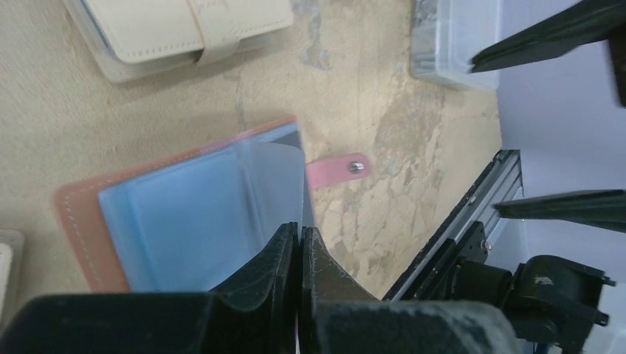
<question>What depth does the camera see the point at (95, 148) at?</question>
<answer>Maybe 6.2 in.</answer>
<question>How far does the point at (569, 305) lie from the point of view of this shot?</question>
<answer>About 12.0 in from the camera.</answer>
<question>Estimate the camera's range to the point at (247, 83).</question>
<answer>8.3 in or so.</answer>
<question>Which is the more faraway one, the point at (439, 143) or the point at (207, 33)?</question>
<answer>The point at (439, 143) is further away.</answer>
<question>Is the camera more than 2.5 in away from the point at (31, 102)? Write 1 for yes and 0 for no.</question>
<answer>1</answer>
<question>What's the depth to the point at (4, 132)?</question>
<answer>Estimated at 5.3 in.</answer>
